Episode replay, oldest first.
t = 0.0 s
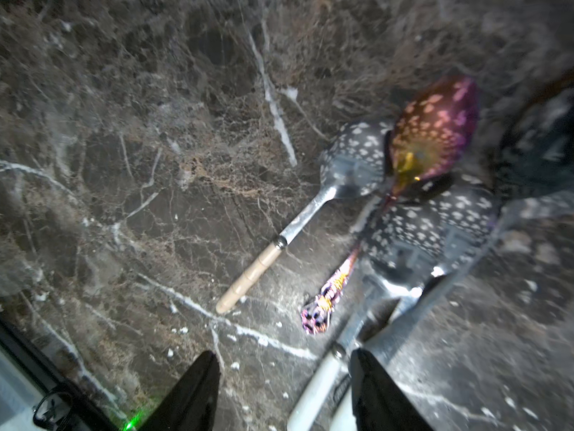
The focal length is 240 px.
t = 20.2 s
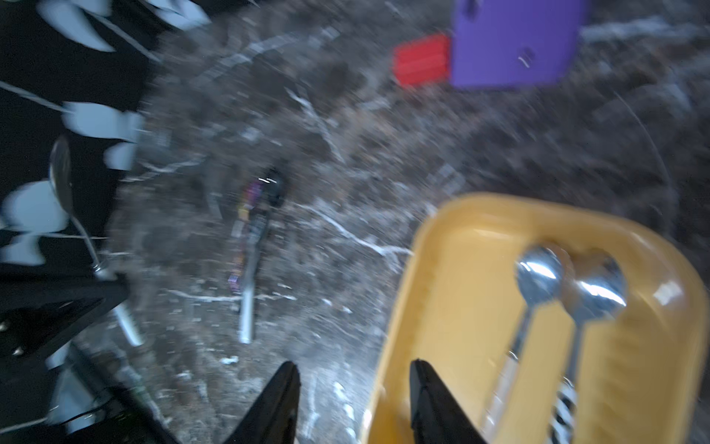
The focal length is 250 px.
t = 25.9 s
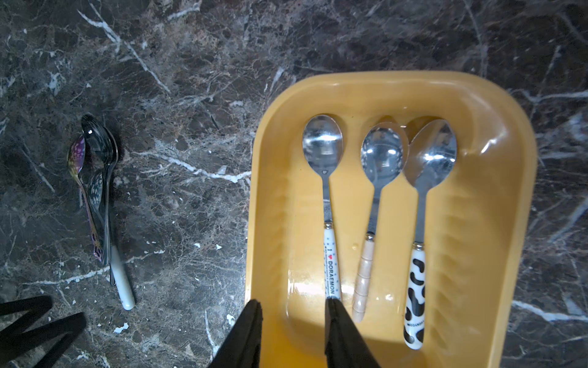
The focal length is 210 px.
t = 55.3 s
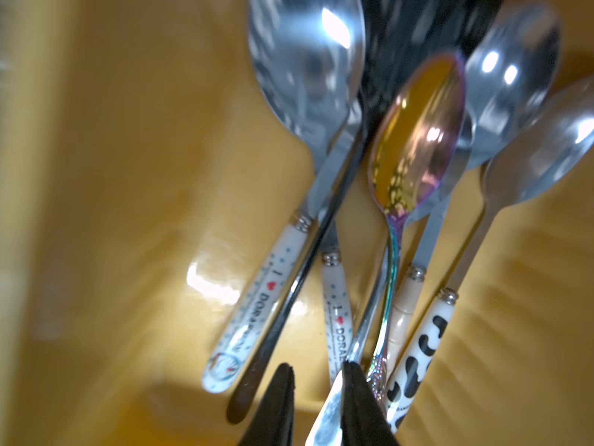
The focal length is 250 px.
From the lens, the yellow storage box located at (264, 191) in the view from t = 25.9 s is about 163 mm away.
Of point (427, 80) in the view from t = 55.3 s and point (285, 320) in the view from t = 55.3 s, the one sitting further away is point (285, 320) in the view from t = 55.3 s.
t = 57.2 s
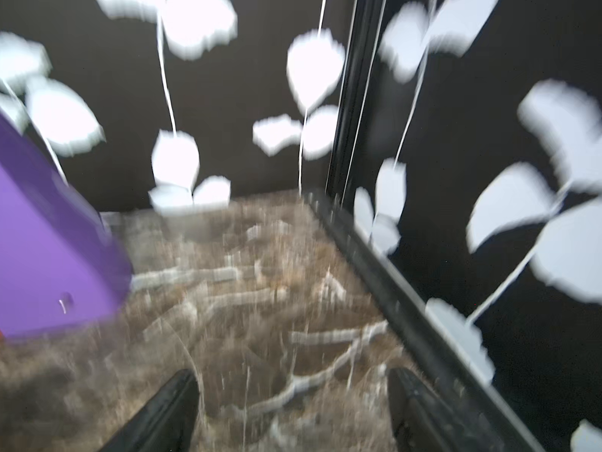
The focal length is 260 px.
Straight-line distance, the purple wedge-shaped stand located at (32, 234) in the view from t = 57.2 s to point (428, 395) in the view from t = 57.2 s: 302 mm.
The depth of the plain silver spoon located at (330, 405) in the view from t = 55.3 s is 121 mm.
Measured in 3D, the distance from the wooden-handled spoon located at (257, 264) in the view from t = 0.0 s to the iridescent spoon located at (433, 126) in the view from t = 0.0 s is 127 mm.
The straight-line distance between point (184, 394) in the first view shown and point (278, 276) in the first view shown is 108 mm.
